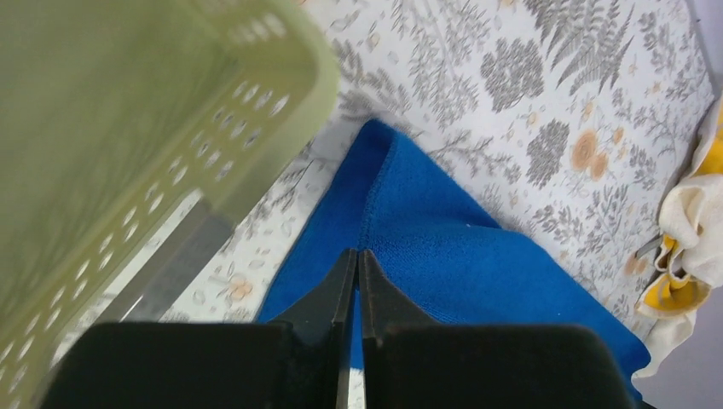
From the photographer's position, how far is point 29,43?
13.9cm

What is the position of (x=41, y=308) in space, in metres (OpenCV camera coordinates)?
(-0.138, 0.044, 0.156)

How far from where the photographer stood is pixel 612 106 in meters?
0.359

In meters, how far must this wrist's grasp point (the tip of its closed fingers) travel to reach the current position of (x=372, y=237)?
0.072

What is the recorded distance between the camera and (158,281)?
0.113m

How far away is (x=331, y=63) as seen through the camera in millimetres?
117

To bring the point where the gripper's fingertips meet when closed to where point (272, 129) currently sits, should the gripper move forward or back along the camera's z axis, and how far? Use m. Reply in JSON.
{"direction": "back", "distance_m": 0.030}

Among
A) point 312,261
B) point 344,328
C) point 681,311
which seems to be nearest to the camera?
point 344,328

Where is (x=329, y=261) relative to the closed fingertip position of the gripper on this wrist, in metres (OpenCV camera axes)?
(-0.018, 0.014, 0.079)

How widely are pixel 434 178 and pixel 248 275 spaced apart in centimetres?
13.4

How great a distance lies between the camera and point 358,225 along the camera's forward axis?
0.737ft

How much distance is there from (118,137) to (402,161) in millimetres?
148

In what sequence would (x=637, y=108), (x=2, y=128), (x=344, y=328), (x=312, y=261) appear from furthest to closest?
1. (x=637, y=108)
2. (x=312, y=261)
3. (x=2, y=128)
4. (x=344, y=328)

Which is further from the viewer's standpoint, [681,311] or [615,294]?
[681,311]

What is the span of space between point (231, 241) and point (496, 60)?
0.219 meters

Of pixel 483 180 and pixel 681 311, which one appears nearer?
pixel 483 180

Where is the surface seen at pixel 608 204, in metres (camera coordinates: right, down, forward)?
(0.285, -0.003, 0.422)

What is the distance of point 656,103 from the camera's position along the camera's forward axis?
401mm

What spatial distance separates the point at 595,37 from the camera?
1.020 feet

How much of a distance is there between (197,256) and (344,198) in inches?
4.60

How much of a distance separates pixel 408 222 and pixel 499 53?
5.57 inches

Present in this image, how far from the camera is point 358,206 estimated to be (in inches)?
8.80

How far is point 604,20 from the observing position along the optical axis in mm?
309

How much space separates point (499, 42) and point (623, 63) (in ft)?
0.573

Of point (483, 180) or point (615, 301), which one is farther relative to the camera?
point (615, 301)

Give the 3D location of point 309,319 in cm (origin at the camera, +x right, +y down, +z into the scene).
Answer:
(-1.1, 2.4, 7.8)

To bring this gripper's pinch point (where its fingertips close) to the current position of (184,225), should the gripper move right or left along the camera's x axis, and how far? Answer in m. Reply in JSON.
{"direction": "left", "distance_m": 0.056}
